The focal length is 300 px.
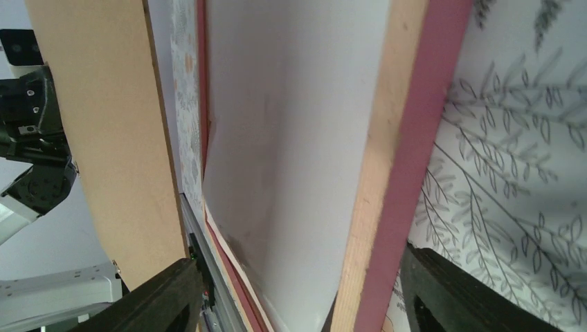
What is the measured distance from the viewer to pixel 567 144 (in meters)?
0.08

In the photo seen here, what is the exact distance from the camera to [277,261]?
262mm

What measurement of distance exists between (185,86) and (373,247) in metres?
0.55

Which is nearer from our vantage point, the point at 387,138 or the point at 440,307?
the point at 440,307

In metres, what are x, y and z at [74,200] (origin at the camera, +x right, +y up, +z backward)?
(-0.560, -0.080, -0.748)

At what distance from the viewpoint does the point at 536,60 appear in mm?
80

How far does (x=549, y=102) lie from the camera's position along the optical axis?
0.08m

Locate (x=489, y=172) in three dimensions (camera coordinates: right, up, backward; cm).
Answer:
(6.2, -0.1, -9.4)

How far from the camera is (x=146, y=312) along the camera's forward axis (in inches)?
2.40

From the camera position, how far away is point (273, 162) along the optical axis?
0.25m

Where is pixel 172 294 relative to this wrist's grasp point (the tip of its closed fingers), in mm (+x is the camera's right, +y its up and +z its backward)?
(-31, 4, 25)

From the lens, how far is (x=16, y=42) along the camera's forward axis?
1.138ft

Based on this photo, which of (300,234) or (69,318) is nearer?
(300,234)

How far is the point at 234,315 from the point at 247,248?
15.7cm

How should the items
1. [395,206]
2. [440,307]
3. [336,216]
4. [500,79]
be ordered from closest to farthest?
[440,307] → [500,79] → [395,206] → [336,216]

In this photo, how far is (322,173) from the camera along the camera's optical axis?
0.598ft

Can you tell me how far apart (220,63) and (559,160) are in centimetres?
33.9

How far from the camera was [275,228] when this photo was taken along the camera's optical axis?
0.848 ft

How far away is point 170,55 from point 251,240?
592 mm

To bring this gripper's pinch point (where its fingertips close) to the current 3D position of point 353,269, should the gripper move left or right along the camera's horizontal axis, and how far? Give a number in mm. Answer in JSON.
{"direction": "right", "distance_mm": 24}

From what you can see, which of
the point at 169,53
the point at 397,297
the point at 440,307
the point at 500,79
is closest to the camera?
the point at 440,307

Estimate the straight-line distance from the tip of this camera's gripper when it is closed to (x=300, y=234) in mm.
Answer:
122

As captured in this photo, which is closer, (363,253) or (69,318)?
(363,253)

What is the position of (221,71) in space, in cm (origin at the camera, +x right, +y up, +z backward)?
(-8.5, 11.4, -34.7)

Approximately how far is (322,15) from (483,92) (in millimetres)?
102

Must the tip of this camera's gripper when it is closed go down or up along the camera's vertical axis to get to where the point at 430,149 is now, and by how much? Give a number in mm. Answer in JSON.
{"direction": "up", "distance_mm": 41}

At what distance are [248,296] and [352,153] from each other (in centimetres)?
26.9
